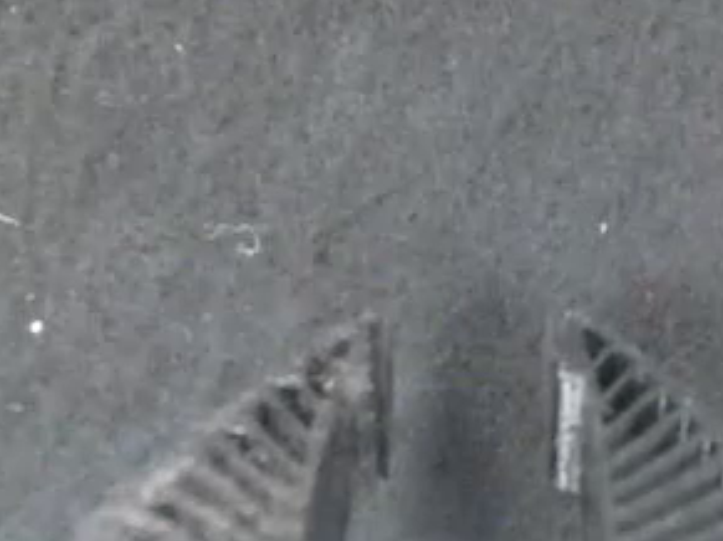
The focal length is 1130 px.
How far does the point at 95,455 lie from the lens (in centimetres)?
14.0

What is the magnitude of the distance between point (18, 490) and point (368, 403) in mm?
48

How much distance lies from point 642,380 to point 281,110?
55mm

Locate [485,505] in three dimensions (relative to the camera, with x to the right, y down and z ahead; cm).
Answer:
(1.5, 2.8, 13.7)

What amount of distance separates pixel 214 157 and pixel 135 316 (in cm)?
2.1

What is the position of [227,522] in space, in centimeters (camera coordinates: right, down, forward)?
(-1.1, 2.1, 9.7)

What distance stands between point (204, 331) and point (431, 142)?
0.035m

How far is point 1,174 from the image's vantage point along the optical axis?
141 mm

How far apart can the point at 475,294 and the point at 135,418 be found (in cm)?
4.3

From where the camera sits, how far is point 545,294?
136 mm

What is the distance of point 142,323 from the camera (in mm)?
140

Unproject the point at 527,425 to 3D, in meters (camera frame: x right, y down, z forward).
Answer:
(0.020, 0.019, 0.137)

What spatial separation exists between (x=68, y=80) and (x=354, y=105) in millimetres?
34

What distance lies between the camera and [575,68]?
136 mm

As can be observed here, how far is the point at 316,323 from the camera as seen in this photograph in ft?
0.454

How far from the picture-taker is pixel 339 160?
138mm

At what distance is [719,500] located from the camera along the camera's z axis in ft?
0.317

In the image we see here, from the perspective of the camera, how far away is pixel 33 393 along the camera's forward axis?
0.140 meters
